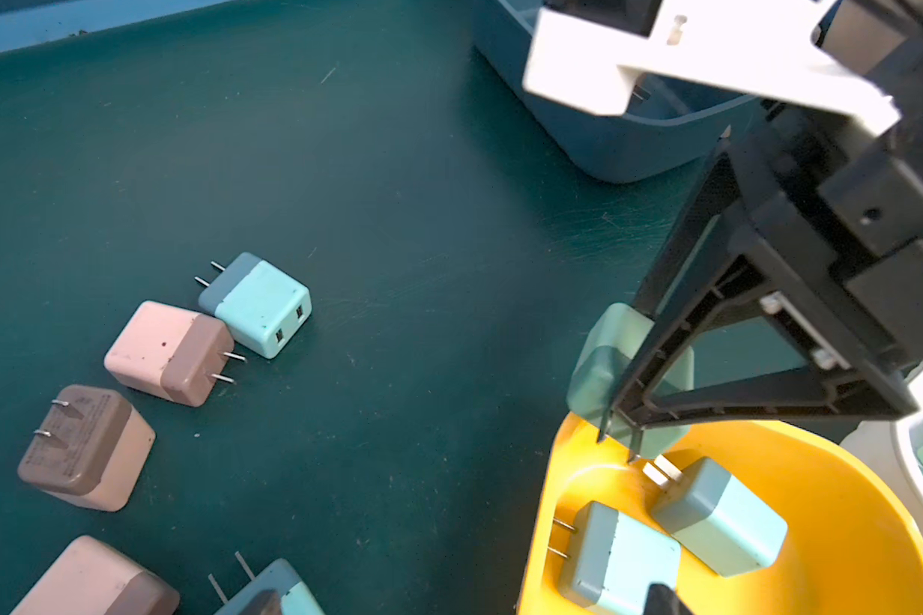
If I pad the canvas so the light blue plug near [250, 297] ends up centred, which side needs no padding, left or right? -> right
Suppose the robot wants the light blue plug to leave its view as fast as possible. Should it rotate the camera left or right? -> right
